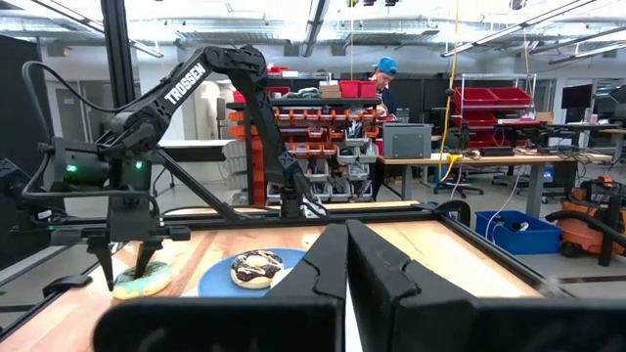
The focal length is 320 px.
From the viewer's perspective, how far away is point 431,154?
2405mm

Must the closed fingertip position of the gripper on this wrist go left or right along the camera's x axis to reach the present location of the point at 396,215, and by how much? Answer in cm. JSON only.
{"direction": "right", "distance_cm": 19.4}

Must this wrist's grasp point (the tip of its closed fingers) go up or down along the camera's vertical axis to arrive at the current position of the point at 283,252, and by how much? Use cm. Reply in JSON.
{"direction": "down", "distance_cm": 11.3}

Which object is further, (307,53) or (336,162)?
(307,53)

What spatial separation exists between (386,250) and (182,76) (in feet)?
1.82

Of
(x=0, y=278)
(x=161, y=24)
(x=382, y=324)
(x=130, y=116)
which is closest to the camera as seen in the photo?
(x=382, y=324)

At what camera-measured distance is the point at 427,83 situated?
386.0 cm

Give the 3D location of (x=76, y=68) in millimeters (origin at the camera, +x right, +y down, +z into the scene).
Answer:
(-3283, -1518, 4345)

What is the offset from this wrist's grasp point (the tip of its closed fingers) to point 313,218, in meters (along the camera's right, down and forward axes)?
(-0.011, 0.080, 0.666)

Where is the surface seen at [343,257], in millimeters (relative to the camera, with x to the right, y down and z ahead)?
(7, 19, 75)

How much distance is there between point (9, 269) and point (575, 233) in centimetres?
406.6

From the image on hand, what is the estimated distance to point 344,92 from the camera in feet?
7.32

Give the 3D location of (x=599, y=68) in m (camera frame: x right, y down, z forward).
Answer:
(4.395, -1.684, 4.827)

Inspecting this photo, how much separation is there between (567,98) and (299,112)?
345.7 centimetres

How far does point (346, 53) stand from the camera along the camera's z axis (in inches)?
189.24

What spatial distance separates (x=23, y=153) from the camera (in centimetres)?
221.6

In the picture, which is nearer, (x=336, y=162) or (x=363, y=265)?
(x=363, y=265)

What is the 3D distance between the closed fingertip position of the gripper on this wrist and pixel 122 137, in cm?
45.7

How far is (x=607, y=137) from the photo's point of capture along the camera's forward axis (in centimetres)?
384.6

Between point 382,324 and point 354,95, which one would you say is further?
point 354,95

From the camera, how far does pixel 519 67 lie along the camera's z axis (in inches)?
193.35

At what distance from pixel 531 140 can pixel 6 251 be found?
4.72 m

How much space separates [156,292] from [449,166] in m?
2.22

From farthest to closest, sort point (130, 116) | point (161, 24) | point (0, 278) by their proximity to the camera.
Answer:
1. point (161, 24)
2. point (0, 278)
3. point (130, 116)

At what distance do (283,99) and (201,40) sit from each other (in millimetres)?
3222

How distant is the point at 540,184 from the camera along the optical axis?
275.7 cm

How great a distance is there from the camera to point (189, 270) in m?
0.55
